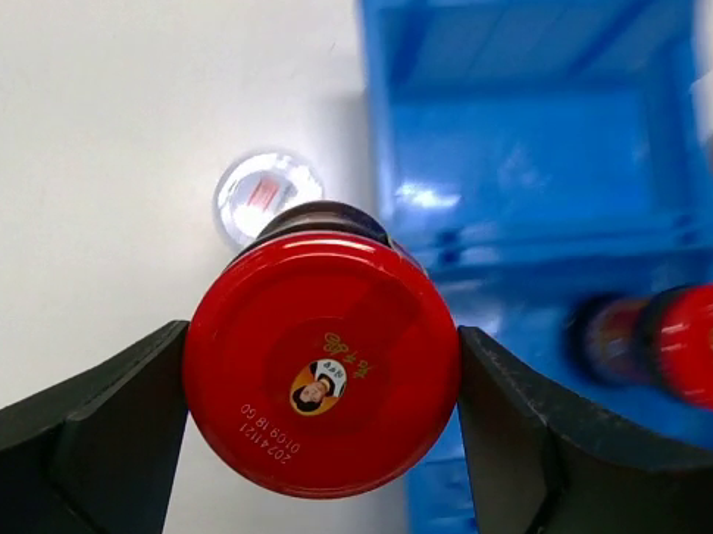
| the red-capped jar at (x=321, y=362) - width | 63 mm |
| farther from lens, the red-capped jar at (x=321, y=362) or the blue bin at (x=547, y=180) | The blue bin |
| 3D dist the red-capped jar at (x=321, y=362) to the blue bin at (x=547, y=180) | 355 mm |
